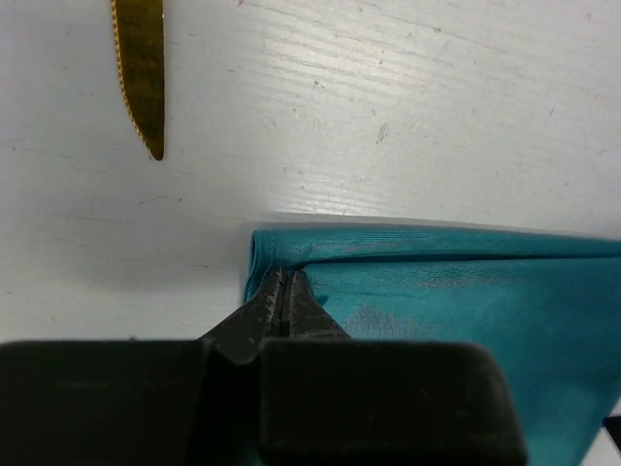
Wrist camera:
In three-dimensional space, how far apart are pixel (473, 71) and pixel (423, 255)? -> It comes to 0.079 m.
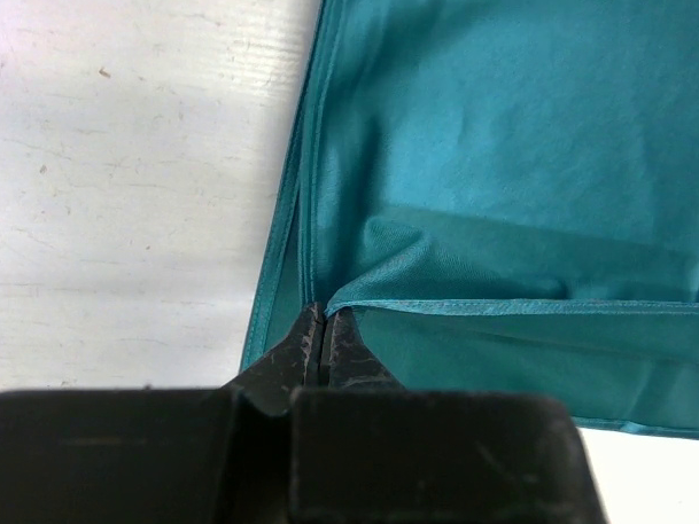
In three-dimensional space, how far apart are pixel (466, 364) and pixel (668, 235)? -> It comes to 0.125 m.
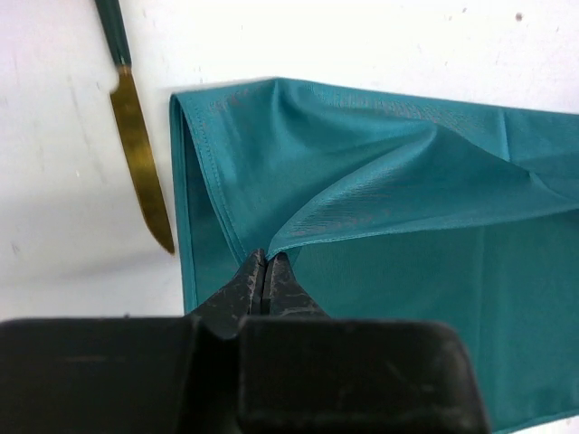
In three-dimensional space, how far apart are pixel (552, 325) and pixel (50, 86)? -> It comes to 0.408 m.
